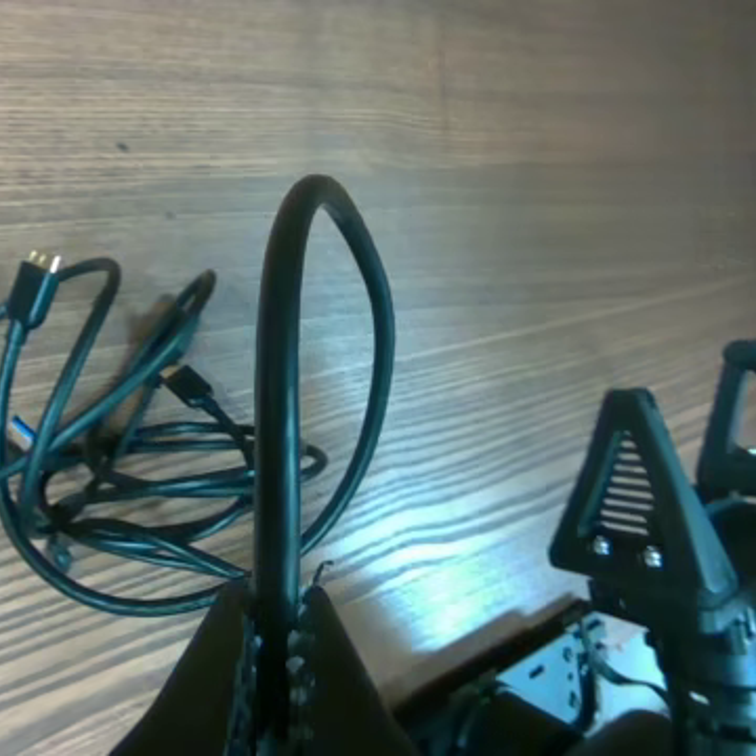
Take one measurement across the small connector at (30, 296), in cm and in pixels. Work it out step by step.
Actual size ≈ 3.5 cm
Opposite edges: (22, 322), (45, 255)
Size in the image = sqrt((45 - 22)^2 + (322 - 255)^2) = 71 px
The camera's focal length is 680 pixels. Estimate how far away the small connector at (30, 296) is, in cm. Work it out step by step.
Depth = focal length * actual size / size in the image = 680 * 3.5 / 71 = 33.5 cm
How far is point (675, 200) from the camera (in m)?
0.59
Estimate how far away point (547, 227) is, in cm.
51.1
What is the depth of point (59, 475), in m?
0.34
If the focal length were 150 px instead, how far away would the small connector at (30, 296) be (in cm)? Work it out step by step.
Depth = focal length * actual size / size in the image = 150 * 3.5 / 71 = 7.4 cm
